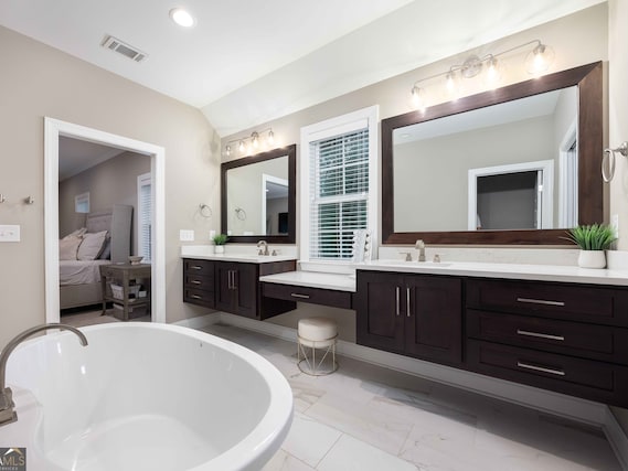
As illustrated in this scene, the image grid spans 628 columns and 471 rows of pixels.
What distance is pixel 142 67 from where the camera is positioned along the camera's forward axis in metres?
2.68

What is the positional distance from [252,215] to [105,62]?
2.05m

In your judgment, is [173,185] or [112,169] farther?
[112,169]

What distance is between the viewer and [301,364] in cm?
241

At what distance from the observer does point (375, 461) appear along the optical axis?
4.52 ft

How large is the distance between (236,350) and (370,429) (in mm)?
944

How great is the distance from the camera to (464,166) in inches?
83.6

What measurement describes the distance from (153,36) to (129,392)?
2.74m

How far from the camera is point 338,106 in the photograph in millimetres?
2701

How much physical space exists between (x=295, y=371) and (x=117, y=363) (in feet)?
4.19

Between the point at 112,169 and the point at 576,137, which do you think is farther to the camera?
the point at 112,169

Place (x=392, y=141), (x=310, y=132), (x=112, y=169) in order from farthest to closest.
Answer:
(x=112, y=169) → (x=310, y=132) → (x=392, y=141)

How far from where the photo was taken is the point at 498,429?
5.27ft

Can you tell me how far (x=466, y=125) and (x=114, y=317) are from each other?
15.7 ft

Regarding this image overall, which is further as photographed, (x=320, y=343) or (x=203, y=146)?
(x=203, y=146)

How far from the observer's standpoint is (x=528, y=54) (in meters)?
1.86

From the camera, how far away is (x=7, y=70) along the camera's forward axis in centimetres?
213

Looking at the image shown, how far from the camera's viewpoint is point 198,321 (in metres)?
3.44

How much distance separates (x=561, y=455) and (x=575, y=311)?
29.8 inches

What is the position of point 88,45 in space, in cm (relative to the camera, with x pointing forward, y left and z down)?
(237, 199, -168)

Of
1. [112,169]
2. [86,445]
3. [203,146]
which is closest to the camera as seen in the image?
[86,445]

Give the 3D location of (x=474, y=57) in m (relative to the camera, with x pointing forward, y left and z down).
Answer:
(1.95, -1.13, -1.26)

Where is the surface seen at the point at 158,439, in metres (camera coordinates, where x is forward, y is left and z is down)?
(1.46, 0.85, 1.11)
